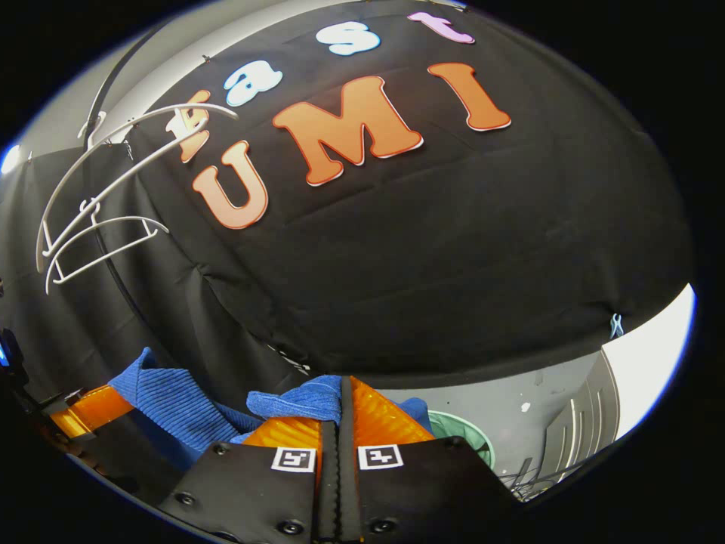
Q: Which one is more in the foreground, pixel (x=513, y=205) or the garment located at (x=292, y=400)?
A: The garment located at (x=292, y=400).
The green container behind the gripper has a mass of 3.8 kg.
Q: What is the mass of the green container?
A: 3.8 kg
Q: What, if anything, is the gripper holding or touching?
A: The gripper is holding a piece of blue ribbed fabric.
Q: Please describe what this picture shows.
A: A fisheye view shows a gripper with blue ribbed fabric in front of a dark backdrop decorated with colourful letters, with white hangers at the left and a green container below.
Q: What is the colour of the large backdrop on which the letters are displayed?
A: Black
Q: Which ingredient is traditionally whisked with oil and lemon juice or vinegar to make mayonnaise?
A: Egg yolk
